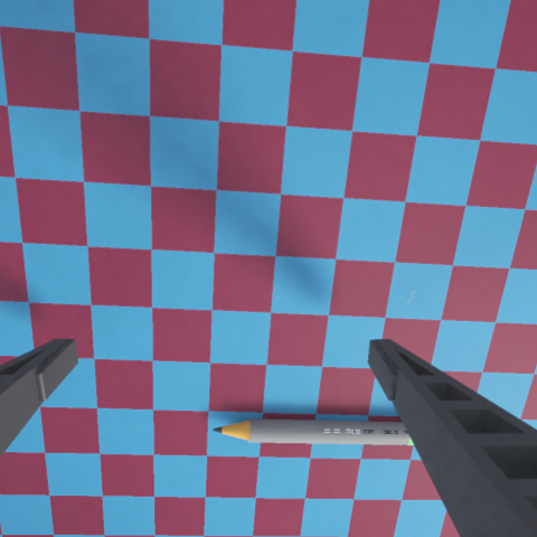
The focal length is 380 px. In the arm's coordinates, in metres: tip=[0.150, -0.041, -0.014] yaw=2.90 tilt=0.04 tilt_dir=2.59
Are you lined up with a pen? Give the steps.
Pen: pixel (319, 432)
Where the gripper would land: (224, 333)
Gap right in the image ≈ 0.034 m
Gap up in the image ≈ -0.036 m
Image right, in the arm's axes = (cos(yaw), sin(yaw)) = (cos(2.90), sin(2.90)) = (-0.971, 0.239)
Image up, in the arm's axes = (-sin(yaw), cos(yaw)) = (-0.239, -0.971)
Move = gap right × image right + gap up × image up = 0.034 × (-0.971, 0.239) + (-0.036) × (-0.239, -0.971) = (-0.024, 0.043) m
Target = tip + move = (0.150, -0.041) + (-0.024, 0.043) = (0.126, 0.002) m
Distance to move = √((-0.024)² + 0.043²) = 0.049 m
Lined up (within 0.02 m)? 0.049 ≥ 0.02, so no
